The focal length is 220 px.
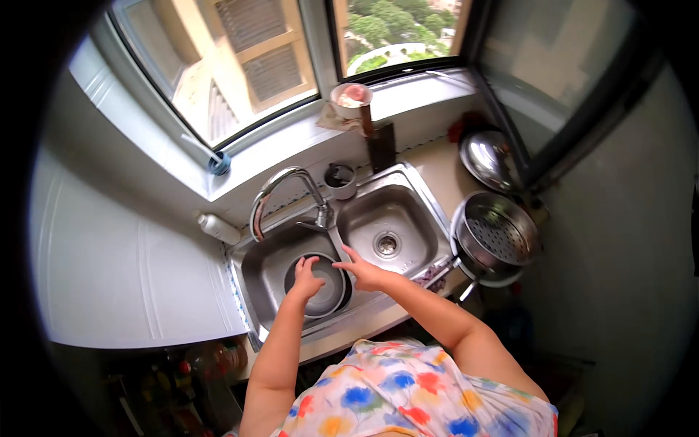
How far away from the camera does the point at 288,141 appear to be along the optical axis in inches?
23.89

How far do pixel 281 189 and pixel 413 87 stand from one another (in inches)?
23.95

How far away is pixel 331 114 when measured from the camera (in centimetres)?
61.8

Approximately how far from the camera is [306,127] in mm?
615

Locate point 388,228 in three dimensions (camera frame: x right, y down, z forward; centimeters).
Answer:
(7.4, 0.9, 89.0)

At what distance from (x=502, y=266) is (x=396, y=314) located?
347mm

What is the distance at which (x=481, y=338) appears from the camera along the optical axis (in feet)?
1.056

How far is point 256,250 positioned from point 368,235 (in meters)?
0.504

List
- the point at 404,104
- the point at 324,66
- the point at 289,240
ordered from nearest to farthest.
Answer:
the point at 324,66 → the point at 404,104 → the point at 289,240

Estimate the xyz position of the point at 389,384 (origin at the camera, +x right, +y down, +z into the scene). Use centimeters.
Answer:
(2.8, 22.8, 26.2)

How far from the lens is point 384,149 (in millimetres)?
743

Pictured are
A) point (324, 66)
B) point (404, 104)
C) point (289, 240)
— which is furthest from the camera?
point (289, 240)

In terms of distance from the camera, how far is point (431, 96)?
2.115ft

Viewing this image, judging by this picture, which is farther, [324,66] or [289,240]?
[289,240]

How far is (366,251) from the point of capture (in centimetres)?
86.0

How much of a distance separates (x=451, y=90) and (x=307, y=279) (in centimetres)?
76.6

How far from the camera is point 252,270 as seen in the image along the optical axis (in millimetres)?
861

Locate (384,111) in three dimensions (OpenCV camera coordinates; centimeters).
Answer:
(4.5, -35.7, 63.1)

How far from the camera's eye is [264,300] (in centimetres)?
83.0

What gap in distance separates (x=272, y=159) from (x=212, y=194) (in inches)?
8.89

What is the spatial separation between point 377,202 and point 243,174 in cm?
45.1
